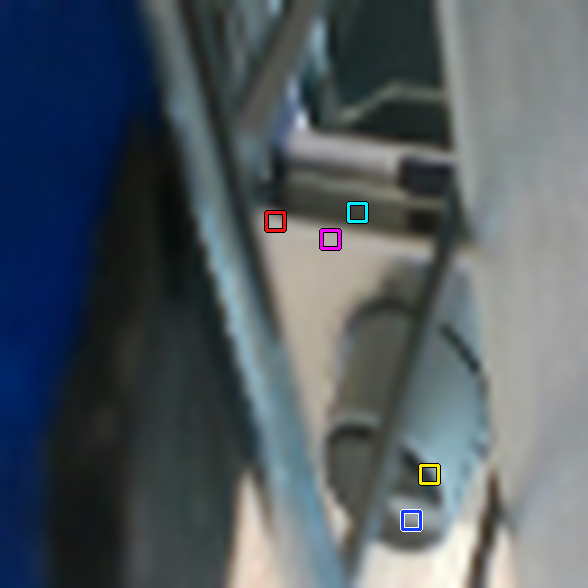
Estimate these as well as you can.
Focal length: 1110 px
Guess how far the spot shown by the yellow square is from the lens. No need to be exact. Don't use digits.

twenty-two centimetres

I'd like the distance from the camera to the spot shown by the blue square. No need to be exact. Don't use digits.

twenty-two centimetres

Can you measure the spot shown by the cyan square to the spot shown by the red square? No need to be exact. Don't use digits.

two centimetres

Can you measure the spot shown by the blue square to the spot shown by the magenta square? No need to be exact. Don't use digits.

five centimetres

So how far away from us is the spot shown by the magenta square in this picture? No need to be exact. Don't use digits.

twenty-two centimetres

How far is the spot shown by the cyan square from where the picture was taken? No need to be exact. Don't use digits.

twenty-two centimetres

